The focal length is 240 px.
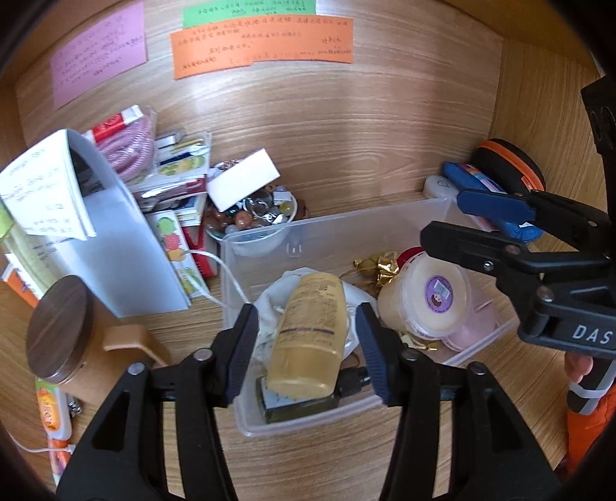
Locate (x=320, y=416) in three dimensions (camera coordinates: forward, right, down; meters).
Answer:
(0.100, 0.007, 0.085)

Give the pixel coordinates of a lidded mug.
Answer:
(65,331)

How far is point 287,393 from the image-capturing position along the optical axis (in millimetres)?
118

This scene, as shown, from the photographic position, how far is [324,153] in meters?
0.299

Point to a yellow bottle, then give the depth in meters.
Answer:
(312, 335), 0.136 meters

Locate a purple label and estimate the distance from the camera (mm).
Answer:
[432, 296], 152 mm

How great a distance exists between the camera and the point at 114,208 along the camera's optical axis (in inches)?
5.33

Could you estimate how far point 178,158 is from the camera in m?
0.181

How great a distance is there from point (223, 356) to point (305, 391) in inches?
2.50

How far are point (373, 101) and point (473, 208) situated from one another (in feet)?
0.699

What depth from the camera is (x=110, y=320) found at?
12.0 centimetres

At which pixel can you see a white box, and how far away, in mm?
[243, 182], 221 mm

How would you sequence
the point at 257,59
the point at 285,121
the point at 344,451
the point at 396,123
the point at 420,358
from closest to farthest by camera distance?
1. the point at 420,358
2. the point at 344,451
3. the point at 257,59
4. the point at 285,121
5. the point at 396,123

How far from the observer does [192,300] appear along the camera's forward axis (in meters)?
0.239

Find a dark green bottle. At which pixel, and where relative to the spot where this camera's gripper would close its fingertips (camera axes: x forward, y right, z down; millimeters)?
[296, 409], offset (1, -7, 70)

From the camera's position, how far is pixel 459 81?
248 mm

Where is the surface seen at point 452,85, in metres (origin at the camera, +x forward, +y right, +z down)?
(0.254, 0.232, -0.262)

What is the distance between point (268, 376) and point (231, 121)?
26.0 cm

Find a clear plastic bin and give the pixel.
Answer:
(331, 234)

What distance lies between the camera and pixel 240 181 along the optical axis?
0.220 m

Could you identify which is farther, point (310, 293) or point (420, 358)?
point (310, 293)

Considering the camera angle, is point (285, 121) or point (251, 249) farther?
point (285, 121)

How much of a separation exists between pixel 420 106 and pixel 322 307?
1.063 ft
